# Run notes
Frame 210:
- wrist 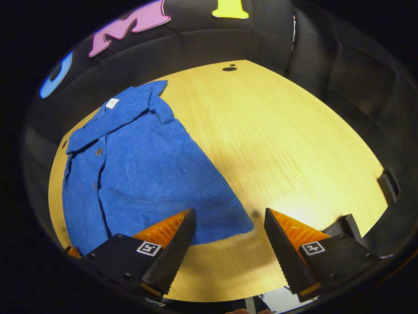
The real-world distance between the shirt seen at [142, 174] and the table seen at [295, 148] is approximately 264mm.
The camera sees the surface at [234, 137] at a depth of 240mm.
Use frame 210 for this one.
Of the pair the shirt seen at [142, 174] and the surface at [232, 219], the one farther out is the shirt seen at [142, 174].
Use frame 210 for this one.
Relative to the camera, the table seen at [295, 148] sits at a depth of 200mm.
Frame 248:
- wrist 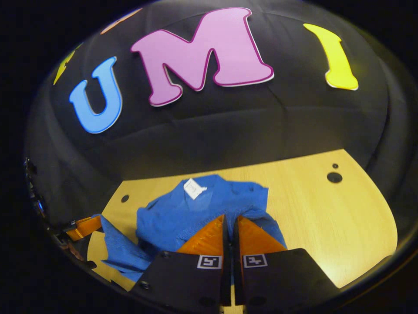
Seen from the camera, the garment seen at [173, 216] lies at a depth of 388mm.
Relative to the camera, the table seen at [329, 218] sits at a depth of 225mm.
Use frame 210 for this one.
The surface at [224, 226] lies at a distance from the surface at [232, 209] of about 27mm.
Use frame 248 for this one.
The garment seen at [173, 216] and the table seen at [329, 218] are 453mm apart.
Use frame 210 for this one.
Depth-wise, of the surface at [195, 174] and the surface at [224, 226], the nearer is the surface at [224, 226].
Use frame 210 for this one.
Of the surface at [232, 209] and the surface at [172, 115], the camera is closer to the surface at [232, 209].
